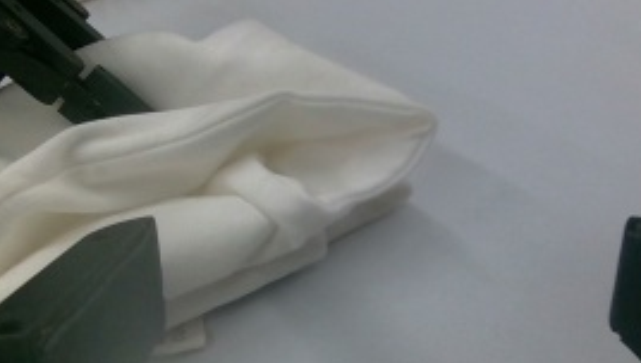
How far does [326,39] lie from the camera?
0.31 metres

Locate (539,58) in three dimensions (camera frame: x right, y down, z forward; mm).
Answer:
(112, -63, 264)

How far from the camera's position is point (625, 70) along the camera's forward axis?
247 millimetres

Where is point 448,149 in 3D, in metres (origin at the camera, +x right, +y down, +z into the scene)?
(0.056, -0.014, 0.223)

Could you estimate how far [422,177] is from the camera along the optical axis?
213mm

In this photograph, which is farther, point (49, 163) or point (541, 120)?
point (541, 120)

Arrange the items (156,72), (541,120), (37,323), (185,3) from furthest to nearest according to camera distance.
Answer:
1. (185,3)
2. (541,120)
3. (156,72)
4. (37,323)

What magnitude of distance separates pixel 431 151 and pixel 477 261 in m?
0.06

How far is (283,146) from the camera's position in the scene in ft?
0.60

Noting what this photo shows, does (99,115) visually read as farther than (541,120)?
No

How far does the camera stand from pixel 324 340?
0.543ft

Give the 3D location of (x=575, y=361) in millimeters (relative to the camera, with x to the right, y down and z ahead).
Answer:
(75, 53, 148)

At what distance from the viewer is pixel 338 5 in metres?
0.34

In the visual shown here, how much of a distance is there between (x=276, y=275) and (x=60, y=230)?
0.07 metres

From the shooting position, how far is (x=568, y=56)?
0.26 metres

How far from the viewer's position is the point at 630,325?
8.1 cm

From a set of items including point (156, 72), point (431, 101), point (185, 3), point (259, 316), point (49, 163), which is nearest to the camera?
point (49, 163)

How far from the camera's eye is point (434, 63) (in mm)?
273

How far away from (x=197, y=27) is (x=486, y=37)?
7.06 inches

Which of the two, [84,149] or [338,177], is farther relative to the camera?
[338,177]

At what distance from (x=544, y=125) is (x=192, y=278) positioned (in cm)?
16.3

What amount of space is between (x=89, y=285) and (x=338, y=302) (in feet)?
0.37

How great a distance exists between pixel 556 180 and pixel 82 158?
169 millimetres
